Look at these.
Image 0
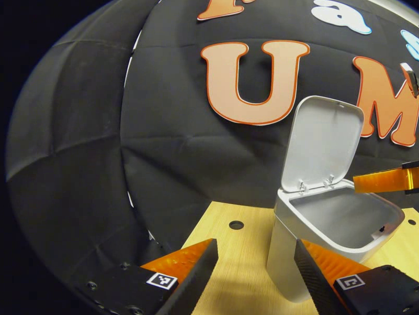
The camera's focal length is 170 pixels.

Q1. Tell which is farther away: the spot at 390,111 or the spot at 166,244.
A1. the spot at 166,244

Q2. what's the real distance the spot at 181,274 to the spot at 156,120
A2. ~21.2 inches

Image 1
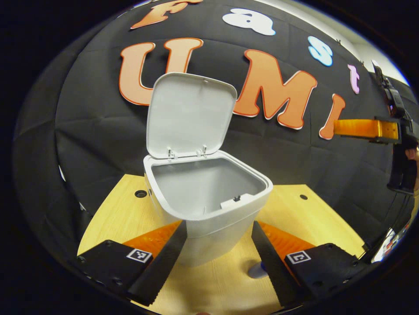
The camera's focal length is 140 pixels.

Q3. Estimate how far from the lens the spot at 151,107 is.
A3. ~9.2 inches

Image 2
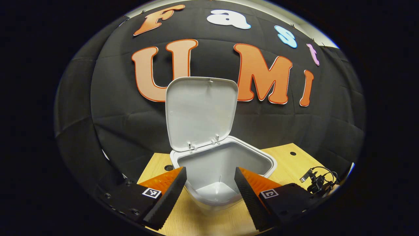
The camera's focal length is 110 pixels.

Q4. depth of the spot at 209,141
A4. ~12.5 inches

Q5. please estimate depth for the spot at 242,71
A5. ~15.5 inches

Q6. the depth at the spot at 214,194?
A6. ~13.8 inches

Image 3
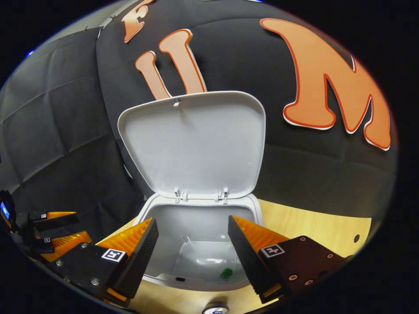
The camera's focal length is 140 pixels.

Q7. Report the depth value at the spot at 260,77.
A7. ~10.7 inches

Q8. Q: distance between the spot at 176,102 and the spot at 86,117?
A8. ~28.8 inches

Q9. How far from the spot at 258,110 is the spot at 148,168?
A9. ~9.3 inches

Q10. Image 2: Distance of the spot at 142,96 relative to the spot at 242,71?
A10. ~18.7 inches

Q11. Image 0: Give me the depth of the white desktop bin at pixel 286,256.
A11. ~9.5 inches

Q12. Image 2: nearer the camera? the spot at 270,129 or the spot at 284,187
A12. the spot at 284,187

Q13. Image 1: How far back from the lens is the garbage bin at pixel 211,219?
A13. ~6.4 inches

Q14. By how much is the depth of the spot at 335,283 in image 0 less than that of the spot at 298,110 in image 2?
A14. 19.1 inches

